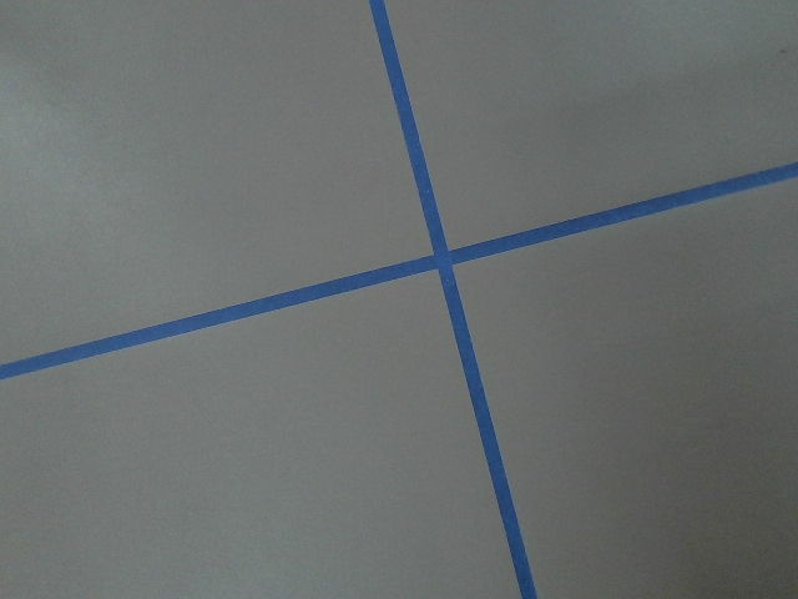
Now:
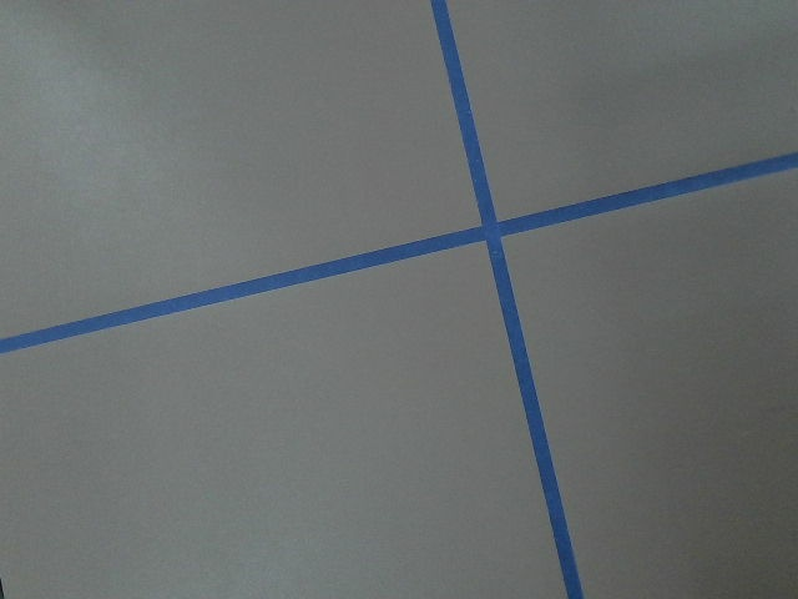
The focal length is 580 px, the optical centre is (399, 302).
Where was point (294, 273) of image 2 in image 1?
[250, 305]
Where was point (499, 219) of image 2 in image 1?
[450, 247]
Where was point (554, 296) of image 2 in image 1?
[505, 322]
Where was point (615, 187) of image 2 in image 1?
[560, 215]
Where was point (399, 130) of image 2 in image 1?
[350, 162]
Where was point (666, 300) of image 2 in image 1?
[612, 323]
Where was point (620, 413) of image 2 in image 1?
[571, 434]
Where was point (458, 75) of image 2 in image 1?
[406, 108]
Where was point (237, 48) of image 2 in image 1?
[187, 82]
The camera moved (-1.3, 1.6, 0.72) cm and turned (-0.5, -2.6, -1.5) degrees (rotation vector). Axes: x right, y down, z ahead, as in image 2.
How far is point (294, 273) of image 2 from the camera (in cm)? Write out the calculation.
Same point in image 1: (250, 305)
Lens distortion: small
Corrected for the turn = (250, 305) rotated by (0.5, 2.6, 1.5) degrees = (278, 296)
Disparity in y = 296 - 273 = 23 px
Pixels from centre = 296 - 302 = -6 px
Depth = (focal length × move down - pixels from centre × move ahead) / disparity = (580 × 1.6 - (-6) × 0.72) / 23 = (928 - (-4.32)) / 23 = 932.32 / 23 = 40.5 cm
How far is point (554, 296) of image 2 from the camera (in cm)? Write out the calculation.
Same point in image 1: (505, 322)
Lens distortion: small
Corrected for the turn = (505, 322) rotated by (0.5, 2.6, 1.5) degrees = (532, 320)
Disparity in y = 320 - 296 = 24 px
Pixels from centre = 320 - 302 = 18 px
Depth = (focal length × move down - pixels from centre × move ahead) / disparity = (580 × 1.6 - 18 × 0.72) / 24 = (928 - 12.96) / 24 = 915.04 / 24 = 38.1 cm
